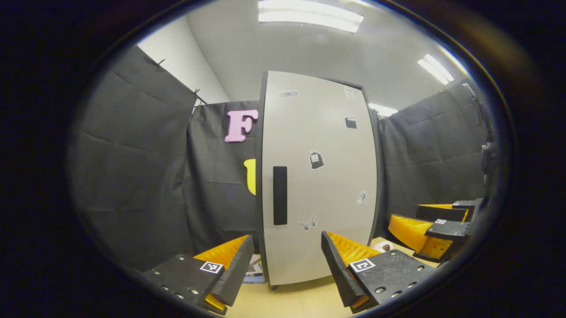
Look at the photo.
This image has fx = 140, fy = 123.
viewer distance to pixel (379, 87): 79.0 inches
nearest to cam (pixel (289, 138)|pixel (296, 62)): pixel (289, 138)
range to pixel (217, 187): 39.5 inches
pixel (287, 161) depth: 16.1 inches
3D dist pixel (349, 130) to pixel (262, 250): 21.4 inches
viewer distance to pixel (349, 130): 17.6 inches
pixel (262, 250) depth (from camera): 14.4 inches
